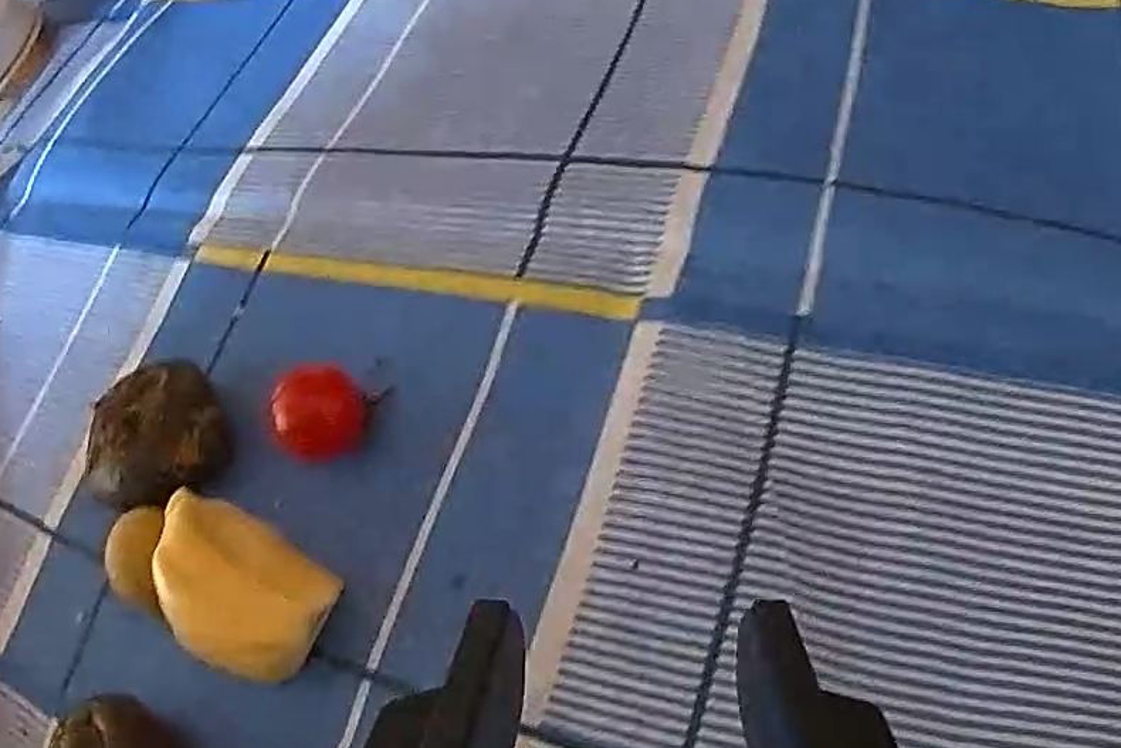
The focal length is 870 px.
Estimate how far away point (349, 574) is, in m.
0.21
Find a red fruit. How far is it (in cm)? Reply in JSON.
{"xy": [319, 416], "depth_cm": 21.4}
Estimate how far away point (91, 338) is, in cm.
27.2
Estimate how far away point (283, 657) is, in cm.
18.6
